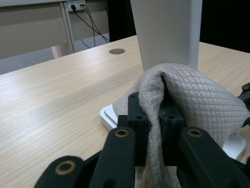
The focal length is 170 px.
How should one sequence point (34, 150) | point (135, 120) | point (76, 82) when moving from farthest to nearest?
point (76, 82), point (34, 150), point (135, 120)

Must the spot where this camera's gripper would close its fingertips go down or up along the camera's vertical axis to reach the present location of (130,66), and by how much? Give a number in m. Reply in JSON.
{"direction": "up", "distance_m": 0.075}

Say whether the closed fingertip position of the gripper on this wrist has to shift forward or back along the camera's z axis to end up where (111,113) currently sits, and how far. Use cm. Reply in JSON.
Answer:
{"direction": "forward", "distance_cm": 13.3}

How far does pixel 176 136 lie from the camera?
0.258 ft

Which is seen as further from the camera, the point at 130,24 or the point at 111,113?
the point at 130,24

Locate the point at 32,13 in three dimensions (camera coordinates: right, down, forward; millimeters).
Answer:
(-739, -642, 1391)

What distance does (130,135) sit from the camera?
0.070 m

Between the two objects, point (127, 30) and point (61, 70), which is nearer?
point (61, 70)

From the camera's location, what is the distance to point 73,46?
1731mm

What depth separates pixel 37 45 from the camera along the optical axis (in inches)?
60.30

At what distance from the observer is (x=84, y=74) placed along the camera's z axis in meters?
0.400

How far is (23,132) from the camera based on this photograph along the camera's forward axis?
0.846 feet

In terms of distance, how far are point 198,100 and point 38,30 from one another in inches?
66.08

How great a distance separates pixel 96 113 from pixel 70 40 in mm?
1577

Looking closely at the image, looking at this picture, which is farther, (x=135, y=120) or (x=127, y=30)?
(x=127, y=30)

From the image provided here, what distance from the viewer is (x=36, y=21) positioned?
1.434 metres

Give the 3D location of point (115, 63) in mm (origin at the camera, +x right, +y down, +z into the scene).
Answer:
(-23, -79, 445)

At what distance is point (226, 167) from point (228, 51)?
1.711ft

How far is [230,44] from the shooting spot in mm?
1091

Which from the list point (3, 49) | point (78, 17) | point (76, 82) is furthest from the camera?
point (78, 17)

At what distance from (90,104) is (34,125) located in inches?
3.61

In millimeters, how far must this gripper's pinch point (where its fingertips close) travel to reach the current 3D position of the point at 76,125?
180

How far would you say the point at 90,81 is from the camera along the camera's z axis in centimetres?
37.5

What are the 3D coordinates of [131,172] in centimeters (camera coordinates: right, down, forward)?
(0.2, 2.5, 5.4)

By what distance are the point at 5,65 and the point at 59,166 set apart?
242.6cm

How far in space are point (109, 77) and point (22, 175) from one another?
0.243 m

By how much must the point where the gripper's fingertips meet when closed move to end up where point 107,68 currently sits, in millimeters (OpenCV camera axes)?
(-59, -71, 311)
